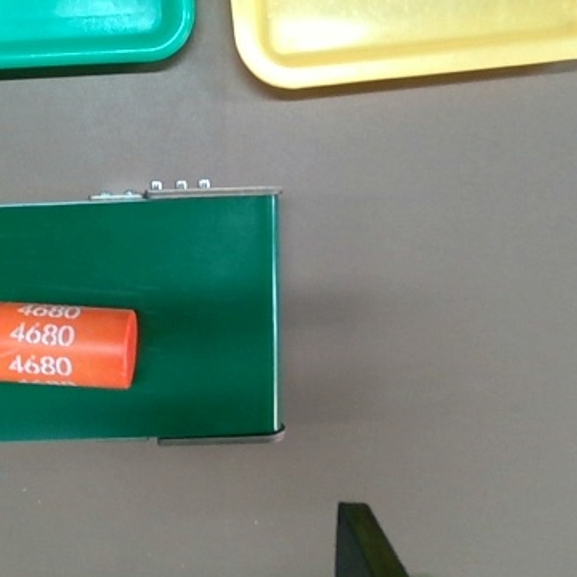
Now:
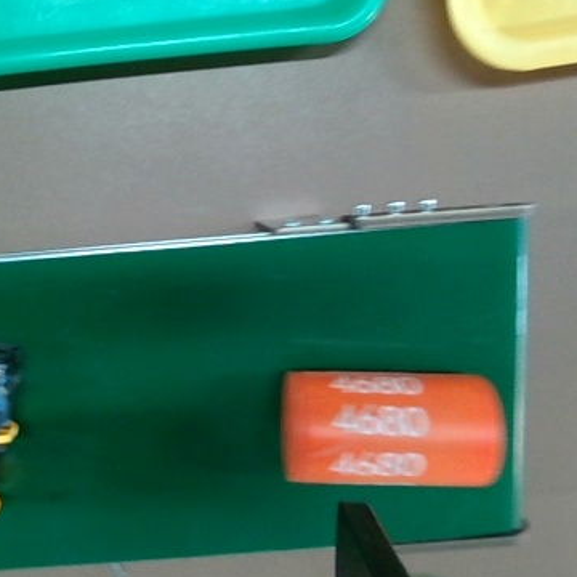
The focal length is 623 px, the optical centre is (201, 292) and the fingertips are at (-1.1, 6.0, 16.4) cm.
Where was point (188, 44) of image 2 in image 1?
[43, 58]
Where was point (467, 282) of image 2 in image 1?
[227, 242]
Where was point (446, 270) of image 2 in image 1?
[211, 231]
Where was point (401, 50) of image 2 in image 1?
[213, 69]
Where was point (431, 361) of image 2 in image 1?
[194, 302]
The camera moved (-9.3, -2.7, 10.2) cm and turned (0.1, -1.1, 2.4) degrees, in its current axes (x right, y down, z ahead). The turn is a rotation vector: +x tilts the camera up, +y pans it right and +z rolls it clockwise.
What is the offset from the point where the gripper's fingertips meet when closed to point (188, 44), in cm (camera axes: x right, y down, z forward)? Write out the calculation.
Same point in image 1: (43, 58)
Lens distortion: small
Corrected for the turn = (43, 58) rotated by (-0.1, 1.1, -2.4) degrees = (46, 67)
Shift in x = 46 - 188 = -142 px
Pixels from centre = 46 - 201 = -155 px
Depth = (focal length * move right - pixels from centre * move ahead) / shift = (623 * (-9.3) - (-155) * 10.2) / (-142) = (-5793.9 - (-1581)) / (-142) = -4212.9 / (-142) = 29.7 cm
Right of the camera = (x - centre x) * depth / focal length = (188 - 201) * 29.7 / 623 = -0.6 cm
Down from the camera = (y - centre y) * depth / focal length = (44 - 292) * 29.7 / 623 = -11.8 cm
From the fingertips = (right, down, depth) - fingertips = (-0.6, -11.8, 29.7) - (-1.1, 6.0, 16.4) = (0.5, -17.8, 13.3) cm
Between the fingers? no
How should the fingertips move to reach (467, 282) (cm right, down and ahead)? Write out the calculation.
Same point in image 1: (227, 242)
Lens distortion: small
Corrected for the turn = (227, 242) rotated by (-0.1, 1.1, -2.4) degrees = (237, 242)
Shift in x = 237 - 467 = -230 px
Pixels from centre = 237 - 201 = 36 px
Depth = (focal length * move right - pixels from centre * move ahead) / shift = (623 * (-9.3) - 36 * 10.2) / (-230) = (-5793.9 - 367.2) / (-230) = -6161.1 / (-230) = 26.8 cm
Right of the camera = (x - centre x) * depth / focal length = (467 - 201) * 26.8 / 623 = 11.4 cm
Down from the camera = (y - centre y) * depth / focal length = (282 - 292) * 26.8 / 623 = -0.4 cm
From the fingertips = (right, down, depth) - fingertips = (11.4, -0.4, 26.8) - (-1.1, 6.0, 16.4) = (12.5, -6.4, 10.4) cm
Between the fingers? no
